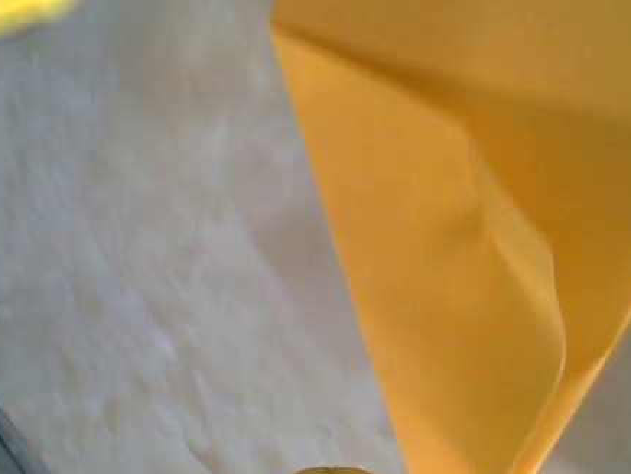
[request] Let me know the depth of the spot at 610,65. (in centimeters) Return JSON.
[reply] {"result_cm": 9}
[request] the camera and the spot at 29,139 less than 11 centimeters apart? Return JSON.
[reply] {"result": false}
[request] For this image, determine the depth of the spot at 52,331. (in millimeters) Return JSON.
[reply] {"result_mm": 241}
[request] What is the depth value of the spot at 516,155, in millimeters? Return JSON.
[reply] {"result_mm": 102}
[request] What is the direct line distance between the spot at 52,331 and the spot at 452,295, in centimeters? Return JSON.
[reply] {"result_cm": 19}
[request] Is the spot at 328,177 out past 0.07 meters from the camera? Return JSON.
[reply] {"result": true}
